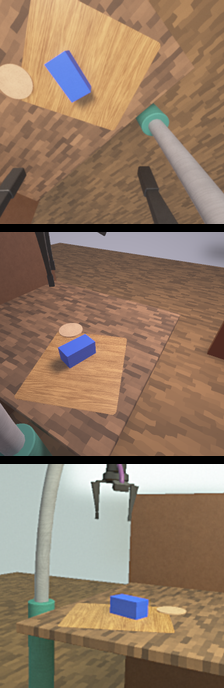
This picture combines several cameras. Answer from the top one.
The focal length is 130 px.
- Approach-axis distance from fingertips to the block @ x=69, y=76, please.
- 24.1 centimetres
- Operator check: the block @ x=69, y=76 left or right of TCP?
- left
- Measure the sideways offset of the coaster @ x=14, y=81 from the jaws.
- left 22.2 centimetres
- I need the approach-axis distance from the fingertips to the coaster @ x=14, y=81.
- 28.9 centimetres
